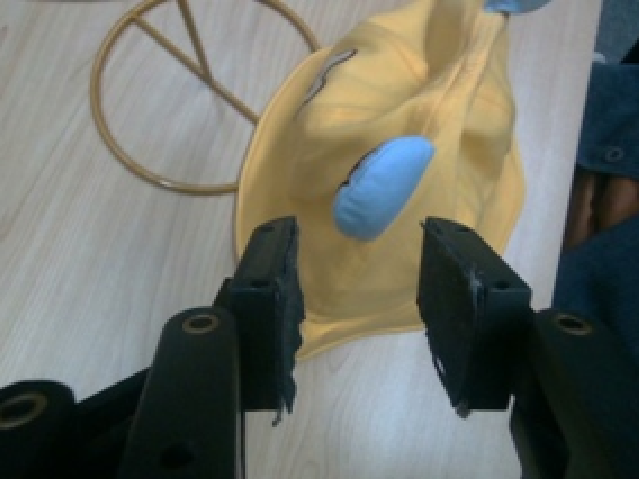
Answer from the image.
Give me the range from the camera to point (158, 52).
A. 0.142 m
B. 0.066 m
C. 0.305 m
C
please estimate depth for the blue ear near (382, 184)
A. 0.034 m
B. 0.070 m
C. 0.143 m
C
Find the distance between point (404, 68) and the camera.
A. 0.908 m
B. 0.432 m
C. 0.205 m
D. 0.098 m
C
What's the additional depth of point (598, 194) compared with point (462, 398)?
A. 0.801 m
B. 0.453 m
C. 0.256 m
C
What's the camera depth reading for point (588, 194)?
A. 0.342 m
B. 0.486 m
A
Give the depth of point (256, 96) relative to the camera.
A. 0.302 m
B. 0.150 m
A
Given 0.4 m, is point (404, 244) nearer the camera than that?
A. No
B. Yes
B
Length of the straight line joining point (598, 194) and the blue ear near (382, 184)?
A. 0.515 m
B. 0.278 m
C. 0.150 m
B
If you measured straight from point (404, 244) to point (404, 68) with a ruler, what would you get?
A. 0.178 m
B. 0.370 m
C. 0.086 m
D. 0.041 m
C
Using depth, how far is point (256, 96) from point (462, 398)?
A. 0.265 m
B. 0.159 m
A
